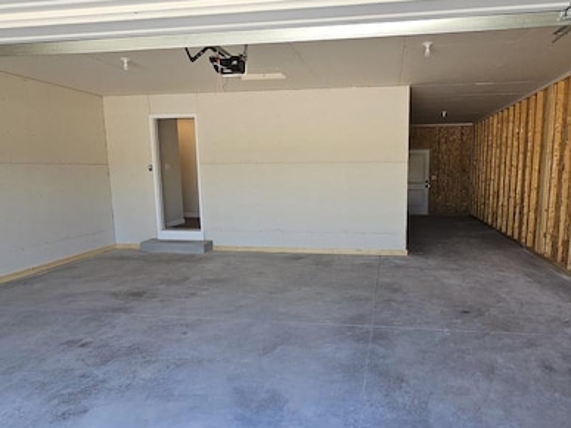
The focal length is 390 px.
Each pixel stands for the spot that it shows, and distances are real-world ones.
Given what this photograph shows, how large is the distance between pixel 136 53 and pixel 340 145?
3.10m

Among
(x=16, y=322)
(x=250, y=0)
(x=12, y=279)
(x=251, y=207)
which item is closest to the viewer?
(x=250, y=0)

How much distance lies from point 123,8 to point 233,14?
62 cm

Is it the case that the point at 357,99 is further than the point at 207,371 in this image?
Yes

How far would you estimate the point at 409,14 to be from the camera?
2.30m

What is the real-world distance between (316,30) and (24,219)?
500cm

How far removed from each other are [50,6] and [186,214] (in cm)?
767

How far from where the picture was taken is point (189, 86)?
6202 mm

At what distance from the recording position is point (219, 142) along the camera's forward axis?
6745 millimetres

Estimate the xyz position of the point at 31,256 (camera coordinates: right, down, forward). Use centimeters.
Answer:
(-345, 59, 579)

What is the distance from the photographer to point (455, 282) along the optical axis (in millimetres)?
4475

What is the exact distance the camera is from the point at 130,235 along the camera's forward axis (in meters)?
7.34

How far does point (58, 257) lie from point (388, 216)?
508 cm

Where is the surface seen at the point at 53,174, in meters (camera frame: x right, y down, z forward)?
(-3.33, -0.56, 6.12)

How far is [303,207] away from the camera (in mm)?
6505

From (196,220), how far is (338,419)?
7.49m

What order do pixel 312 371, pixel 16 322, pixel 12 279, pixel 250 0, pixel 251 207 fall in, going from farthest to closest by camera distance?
pixel 251 207 → pixel 12 279 → pixel 16 322 → pixel 312 371 → pixel 250 0

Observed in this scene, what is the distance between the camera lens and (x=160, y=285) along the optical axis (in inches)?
193

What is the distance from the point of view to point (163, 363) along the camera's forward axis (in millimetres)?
2881

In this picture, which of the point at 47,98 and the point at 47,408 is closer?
the point at 47,408

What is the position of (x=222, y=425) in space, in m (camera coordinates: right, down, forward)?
(-0.33, 1.15, 2.12)

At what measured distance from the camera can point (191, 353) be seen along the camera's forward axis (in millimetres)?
3017

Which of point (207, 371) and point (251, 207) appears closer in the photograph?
point (207, 371)
